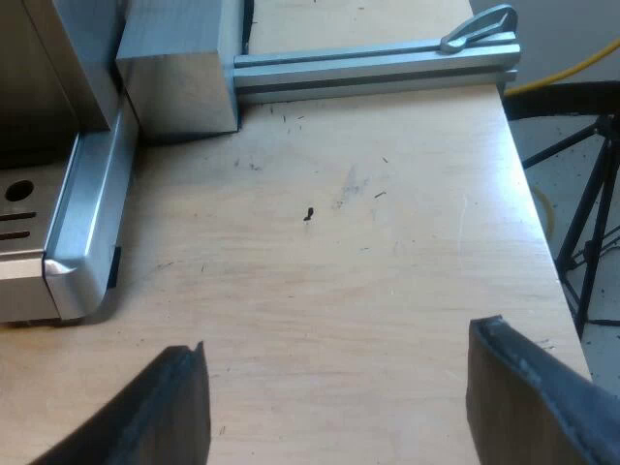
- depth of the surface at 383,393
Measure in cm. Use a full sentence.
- The depth of the surface at 383,393 is 34.9 cm.
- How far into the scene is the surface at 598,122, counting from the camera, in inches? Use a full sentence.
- The camera is separated from the surface at 598,122 by 39.3 in.
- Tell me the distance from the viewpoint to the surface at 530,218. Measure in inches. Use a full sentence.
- The distance between the lens and the surface at 530,218 is 16.6 in.
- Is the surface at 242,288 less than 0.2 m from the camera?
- No.
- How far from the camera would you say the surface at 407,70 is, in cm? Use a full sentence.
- The estimated depth of the surface at 407,70 from the camera is 50.2 cm.
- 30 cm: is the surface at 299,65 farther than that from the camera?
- Yes.
